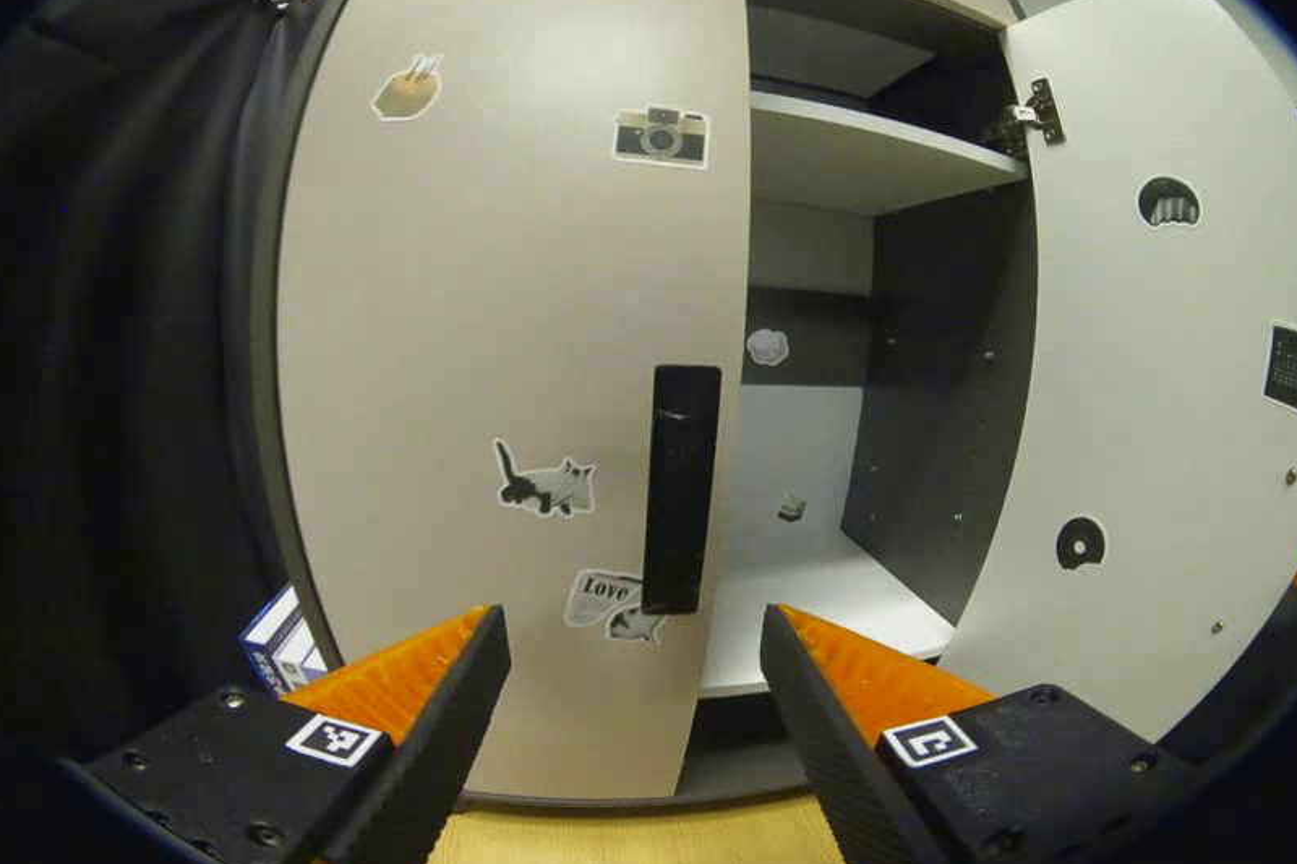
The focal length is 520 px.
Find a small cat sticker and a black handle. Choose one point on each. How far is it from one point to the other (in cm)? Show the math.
Small cat sticker: at (555, 491), depth ≈ 26.1 cm
Black handle: at (684, 383), depth ≈ 22.0 cm
Gap in the image plane ≈ 8.9 cm
Depth gap = 26.1 − 22.0 = 4.1 cm
Total distance = √(gap in the image plane² + depth gap²) = √(8.9² + 4.1²) = 9.8 cm
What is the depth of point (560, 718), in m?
0.295
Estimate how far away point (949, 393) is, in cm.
40.9
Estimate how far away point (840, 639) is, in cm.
11.5
